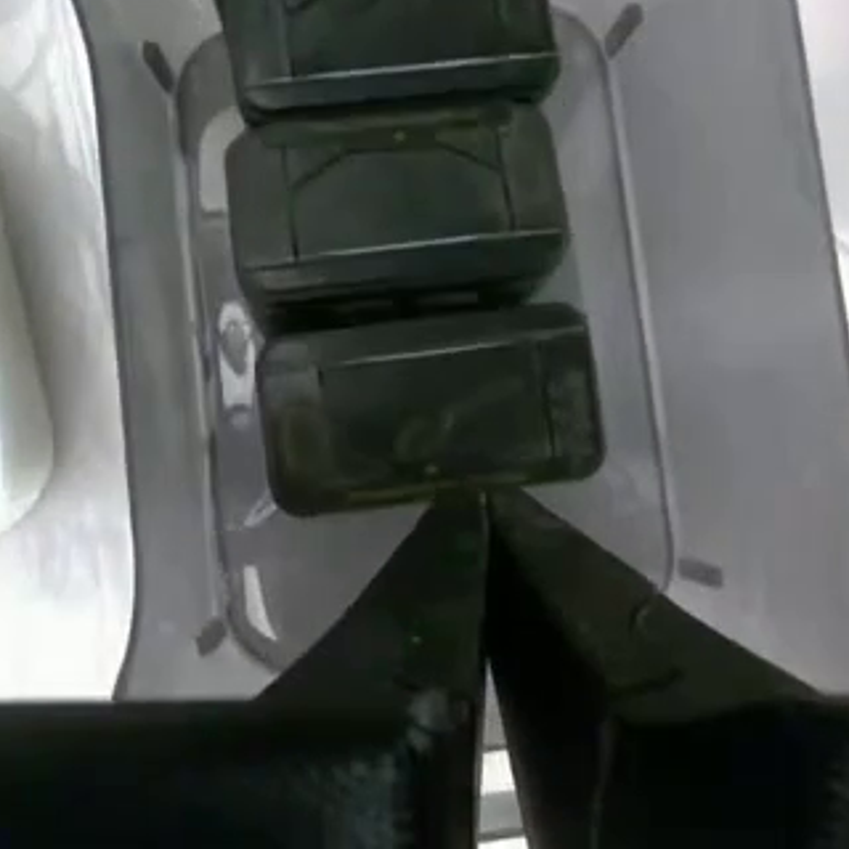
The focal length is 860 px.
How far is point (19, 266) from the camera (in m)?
0.228
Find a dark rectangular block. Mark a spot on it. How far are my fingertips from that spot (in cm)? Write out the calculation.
Where the fingertips would meet: at (492, 521), depth ≈ 10.9 cm
Dark rectangular block: at (425, 407), depth ≈ 14.4 cm
Ahead = object depth − fingertip depth = 14.4 − 10.9 = 3.5 cm
Right of the fingertips ≈ -0.8 cm
Down from the fingertips ≈ -1.3 cm
Straight-line distance = √(ahead² + right² + down²) = √(3.5² + (-0.8)² + (-1.3)²) = 3.8 cm
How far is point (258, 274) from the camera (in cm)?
14.4
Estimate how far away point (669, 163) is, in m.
0.219
